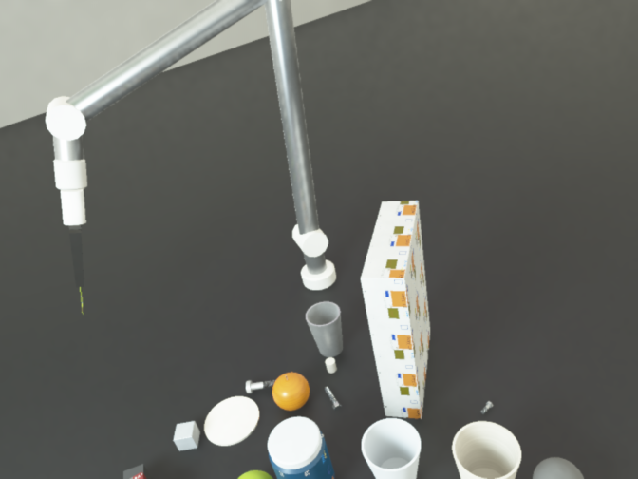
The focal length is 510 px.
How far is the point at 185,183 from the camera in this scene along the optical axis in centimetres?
179.3

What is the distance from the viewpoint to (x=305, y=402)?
2.929 ft

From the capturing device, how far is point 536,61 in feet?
7.118

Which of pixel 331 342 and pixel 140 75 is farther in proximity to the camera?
pixel 331 342

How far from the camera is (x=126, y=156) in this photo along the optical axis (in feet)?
6.981

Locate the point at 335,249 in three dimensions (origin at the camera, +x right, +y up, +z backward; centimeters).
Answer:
(4.2, -2.5, -129.2)

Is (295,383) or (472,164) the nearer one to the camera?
(295,383)

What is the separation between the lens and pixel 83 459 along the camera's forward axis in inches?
35.75

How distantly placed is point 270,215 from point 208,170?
470 millimetres

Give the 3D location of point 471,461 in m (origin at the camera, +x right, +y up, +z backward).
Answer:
(0.222, -0.324, -0.739)

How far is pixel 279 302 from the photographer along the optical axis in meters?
1.160

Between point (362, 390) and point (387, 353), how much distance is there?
0.178 metres

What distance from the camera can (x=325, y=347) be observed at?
0.975m

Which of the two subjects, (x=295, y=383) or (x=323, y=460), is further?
(x=295, y=383)

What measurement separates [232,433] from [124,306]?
20.67 inches

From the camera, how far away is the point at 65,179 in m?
0.896

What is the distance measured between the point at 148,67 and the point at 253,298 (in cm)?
55.3
